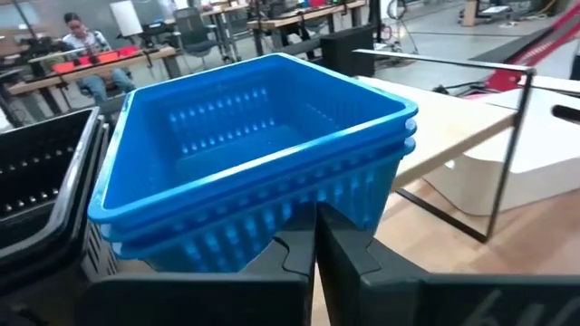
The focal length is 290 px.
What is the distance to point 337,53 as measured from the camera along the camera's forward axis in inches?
121.32

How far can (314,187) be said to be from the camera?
11.2 cm

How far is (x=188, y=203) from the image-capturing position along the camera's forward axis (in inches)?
3.68

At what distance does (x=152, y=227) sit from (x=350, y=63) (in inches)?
133.42

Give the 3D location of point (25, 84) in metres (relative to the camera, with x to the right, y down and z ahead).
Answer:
(-2.319, -0.705, 2.531)

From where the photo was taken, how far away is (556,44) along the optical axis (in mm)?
423

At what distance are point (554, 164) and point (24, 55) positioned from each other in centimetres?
371.5

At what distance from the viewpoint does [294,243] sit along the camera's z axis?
0.233 ft

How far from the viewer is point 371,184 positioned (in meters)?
0.126

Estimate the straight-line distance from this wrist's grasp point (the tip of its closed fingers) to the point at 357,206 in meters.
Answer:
0.030

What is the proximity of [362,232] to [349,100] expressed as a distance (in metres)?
0.099

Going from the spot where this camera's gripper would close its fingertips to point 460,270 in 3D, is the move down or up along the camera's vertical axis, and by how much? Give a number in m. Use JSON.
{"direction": "down", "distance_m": 0.085}

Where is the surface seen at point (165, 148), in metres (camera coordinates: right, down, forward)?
(-0.098, -0.013, 0.226)

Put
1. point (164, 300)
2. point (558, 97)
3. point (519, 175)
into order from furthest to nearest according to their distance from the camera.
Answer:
point (558, 97) → point (519, 175) → point (164, 300)

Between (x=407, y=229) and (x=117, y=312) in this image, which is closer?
(x=117, y=312)

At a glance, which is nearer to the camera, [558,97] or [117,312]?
[117,312]

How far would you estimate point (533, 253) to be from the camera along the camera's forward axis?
0.290m

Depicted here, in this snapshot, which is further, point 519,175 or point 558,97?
point 558,97

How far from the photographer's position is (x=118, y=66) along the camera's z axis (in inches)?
99.97

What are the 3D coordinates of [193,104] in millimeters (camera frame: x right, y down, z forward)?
(-77, -48, 229)

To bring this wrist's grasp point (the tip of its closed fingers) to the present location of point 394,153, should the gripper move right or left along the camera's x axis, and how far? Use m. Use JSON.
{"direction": "right", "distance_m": 0.032}

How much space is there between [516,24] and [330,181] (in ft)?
17.940

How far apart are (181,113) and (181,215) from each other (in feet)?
0.503

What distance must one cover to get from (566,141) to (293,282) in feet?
1.612

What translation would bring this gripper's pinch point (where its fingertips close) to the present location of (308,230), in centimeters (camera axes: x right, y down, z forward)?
(-0.6, -0.2, -3.1)

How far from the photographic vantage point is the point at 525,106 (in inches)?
8.97

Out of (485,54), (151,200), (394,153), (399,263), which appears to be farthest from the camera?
(485,54)
